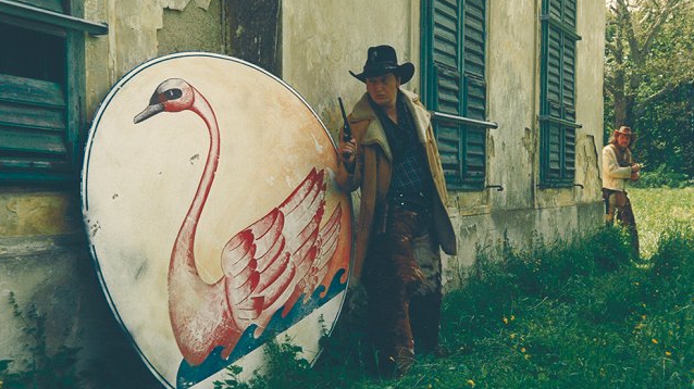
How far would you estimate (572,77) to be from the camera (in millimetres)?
9664

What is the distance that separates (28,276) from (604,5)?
1035 centimetres

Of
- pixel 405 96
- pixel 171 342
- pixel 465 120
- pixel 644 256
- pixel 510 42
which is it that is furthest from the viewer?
pixel 644 256

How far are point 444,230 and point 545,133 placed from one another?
4.44 m

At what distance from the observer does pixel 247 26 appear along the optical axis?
4049mm

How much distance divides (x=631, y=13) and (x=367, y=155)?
28.0m

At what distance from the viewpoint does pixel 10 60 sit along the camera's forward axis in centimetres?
300

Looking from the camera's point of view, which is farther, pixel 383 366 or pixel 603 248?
pixel 603 248

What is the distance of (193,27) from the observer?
12.4 feet

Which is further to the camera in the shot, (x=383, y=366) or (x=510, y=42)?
(x=510, y=42)

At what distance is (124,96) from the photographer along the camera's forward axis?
292 centimetres

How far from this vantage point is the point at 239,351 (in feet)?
11.2

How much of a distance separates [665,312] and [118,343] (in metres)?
4.09

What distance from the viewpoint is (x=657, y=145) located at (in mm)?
32961

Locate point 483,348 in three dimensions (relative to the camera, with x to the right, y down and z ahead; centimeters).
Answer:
(90, 102, 469)

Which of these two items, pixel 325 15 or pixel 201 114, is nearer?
pixel 201 114

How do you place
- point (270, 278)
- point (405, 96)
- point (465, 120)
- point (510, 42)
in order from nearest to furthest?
point (270, 278) < point (405, 96) < point (465, 120) < point (510, 42)

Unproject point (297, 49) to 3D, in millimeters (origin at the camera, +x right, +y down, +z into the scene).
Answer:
(-290, -852, 4160)

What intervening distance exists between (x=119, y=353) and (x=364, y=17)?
280 centimetres

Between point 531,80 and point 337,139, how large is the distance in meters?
4.24

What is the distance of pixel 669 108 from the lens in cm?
3197

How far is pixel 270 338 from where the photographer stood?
3579 mm

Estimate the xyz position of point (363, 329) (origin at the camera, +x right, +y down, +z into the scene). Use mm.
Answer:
(110, 886, 4649)
